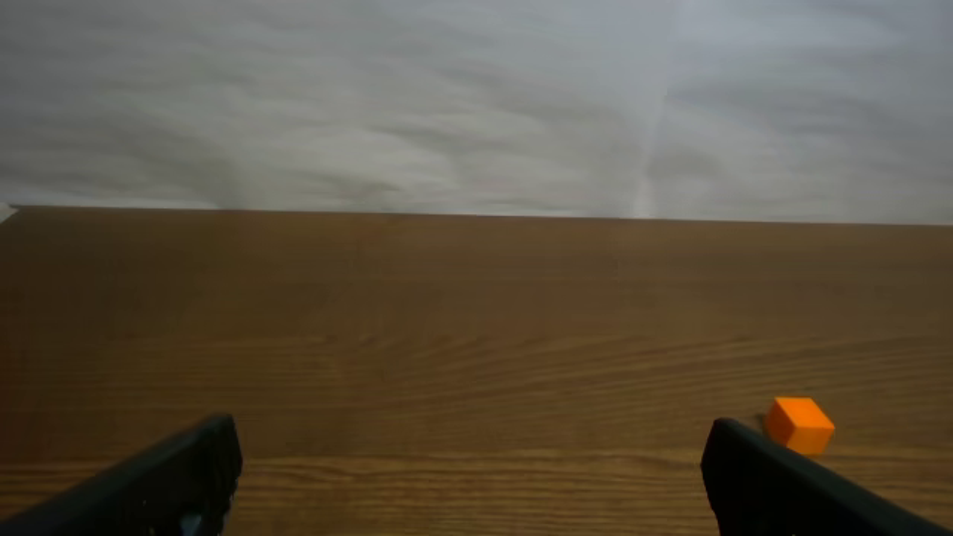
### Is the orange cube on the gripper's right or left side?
right

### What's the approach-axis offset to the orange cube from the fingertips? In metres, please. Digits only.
0.166

